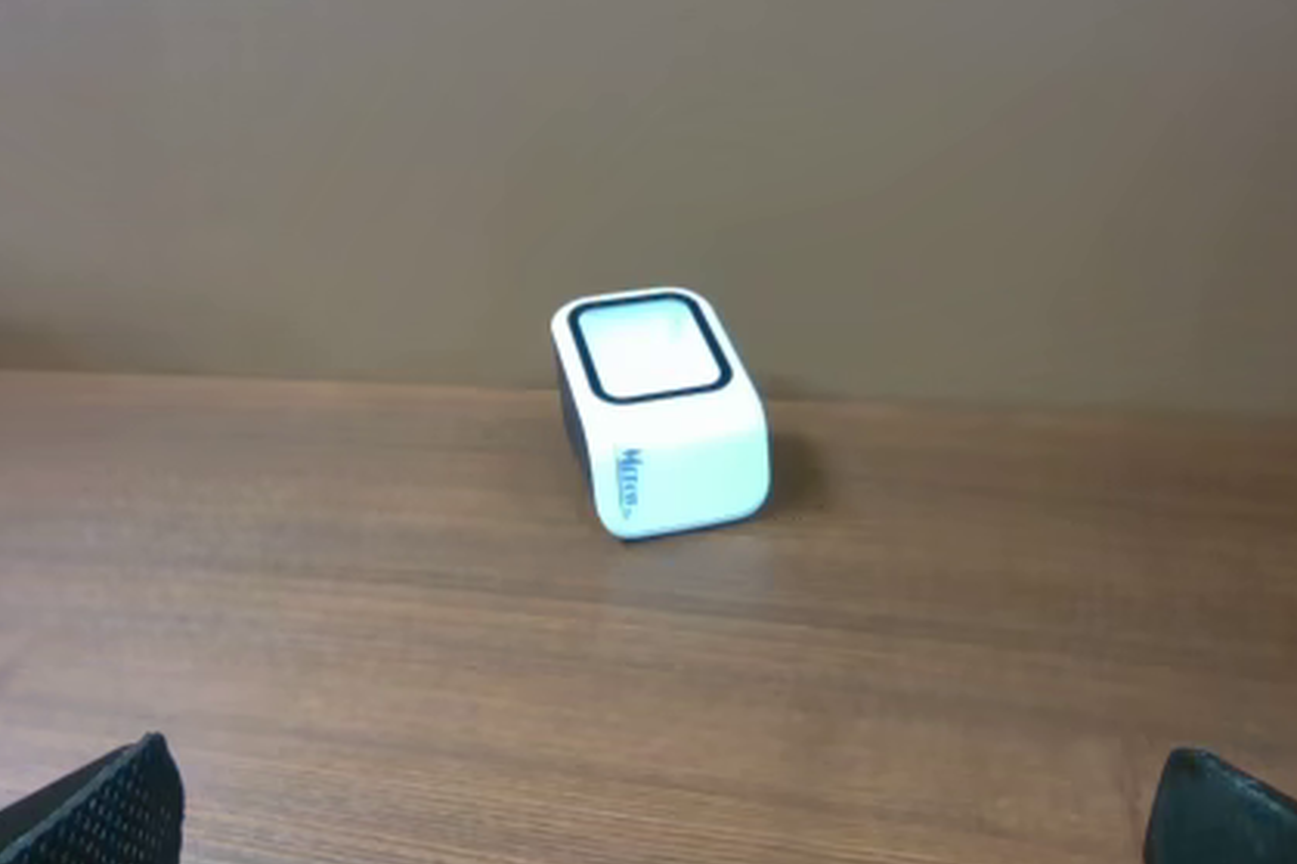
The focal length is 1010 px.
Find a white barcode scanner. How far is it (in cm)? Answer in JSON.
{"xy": [663, 410], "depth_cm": 48.3}
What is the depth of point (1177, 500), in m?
0.50
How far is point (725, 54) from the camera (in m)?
0.55
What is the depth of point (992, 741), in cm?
36.0
